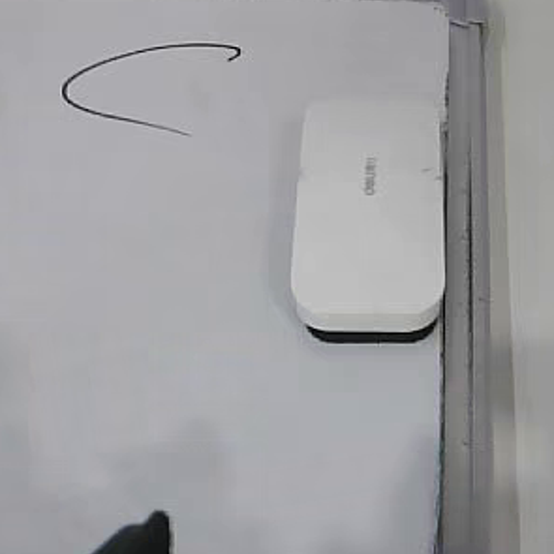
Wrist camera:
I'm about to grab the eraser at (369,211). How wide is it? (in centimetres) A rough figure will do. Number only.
7
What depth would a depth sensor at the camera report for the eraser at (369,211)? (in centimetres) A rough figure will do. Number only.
41
